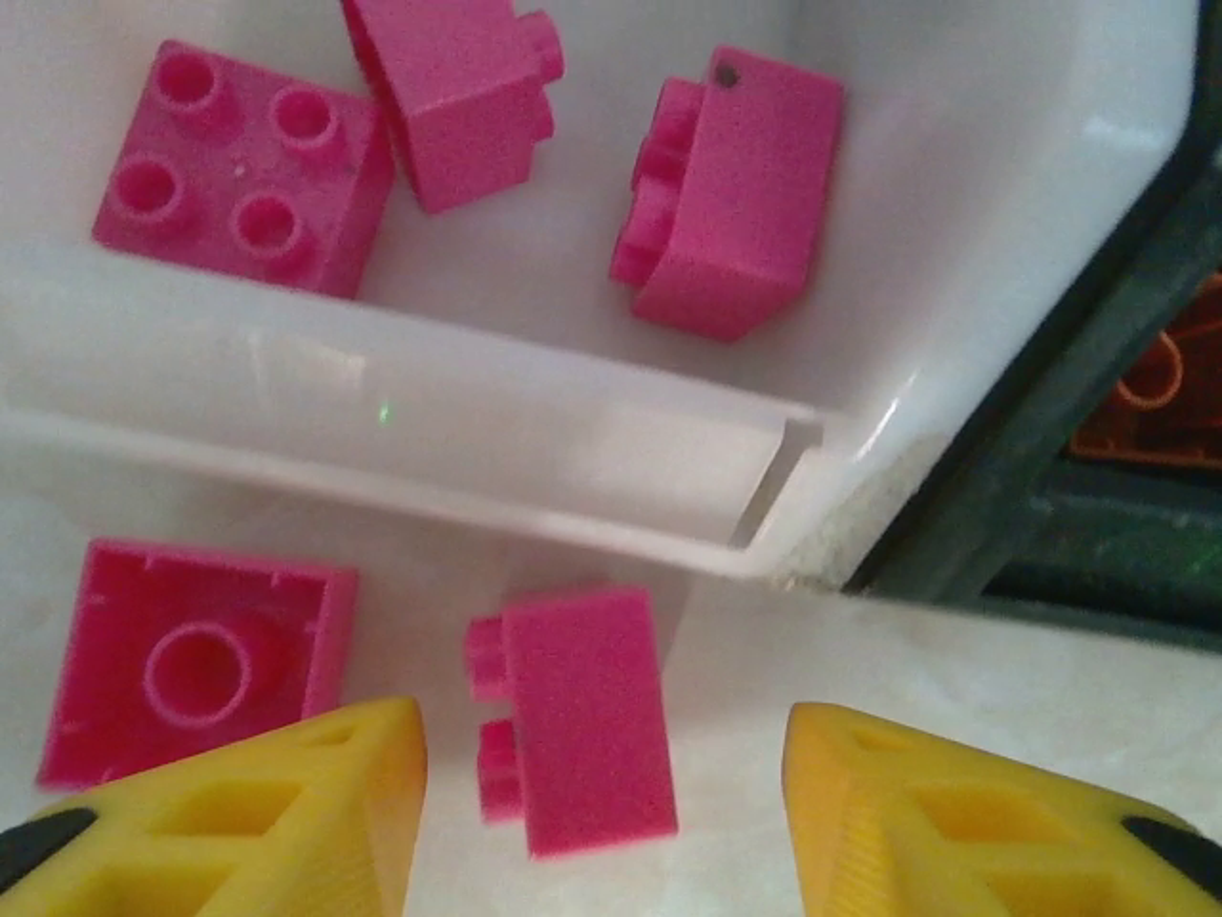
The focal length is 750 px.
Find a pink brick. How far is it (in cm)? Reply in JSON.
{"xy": [573, 746], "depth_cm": 9.4}
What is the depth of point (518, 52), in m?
0.099
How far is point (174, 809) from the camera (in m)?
0.066
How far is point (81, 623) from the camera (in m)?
0.094
